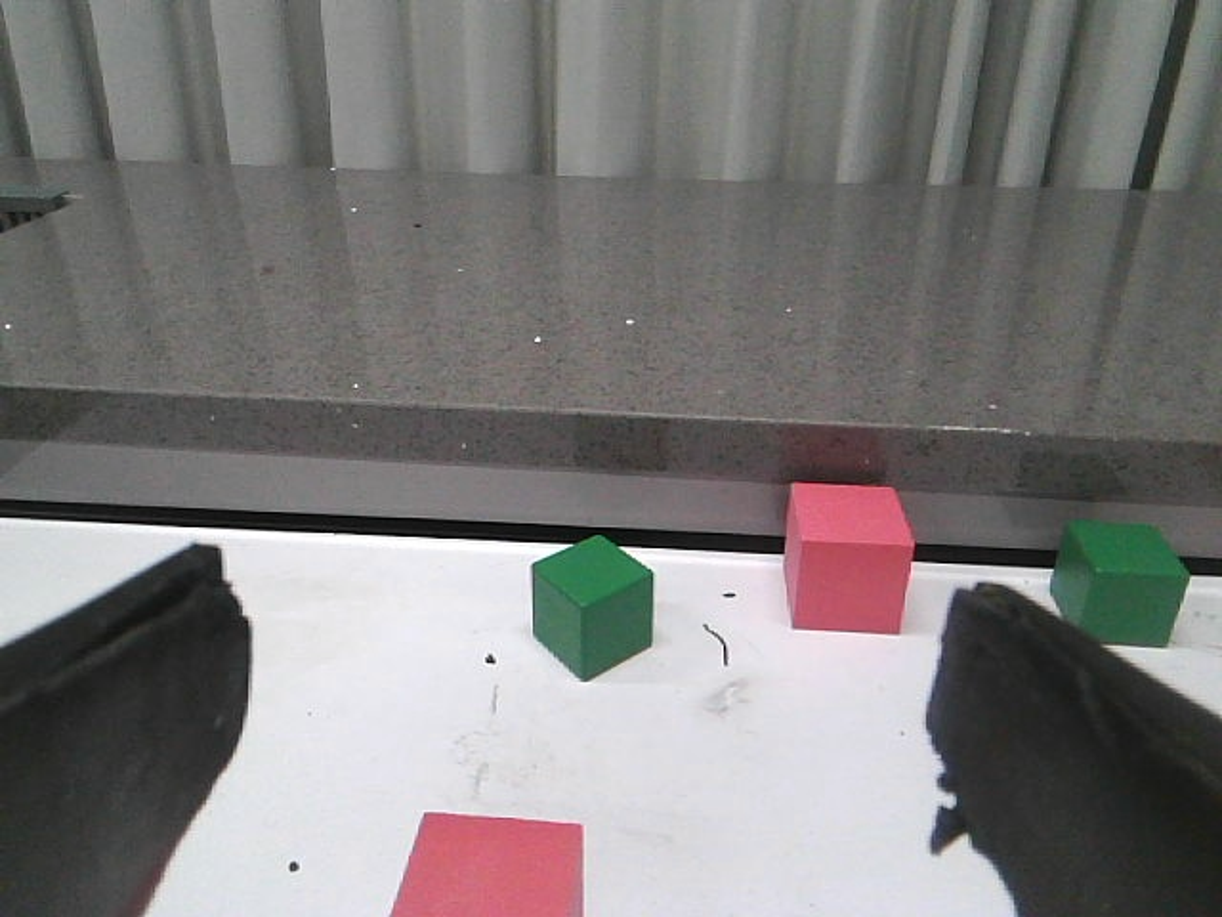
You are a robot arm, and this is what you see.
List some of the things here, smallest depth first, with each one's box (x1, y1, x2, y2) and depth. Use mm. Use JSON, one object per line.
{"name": "red block", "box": [391, 812, 584, 917], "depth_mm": 322}
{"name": "green block", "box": [533, 535, 653, 680], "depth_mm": 470}
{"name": "green block", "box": [1050, 520, 1190, 648], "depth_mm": 498}
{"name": "red block", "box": [785, 483, 915, 634], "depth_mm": 499}

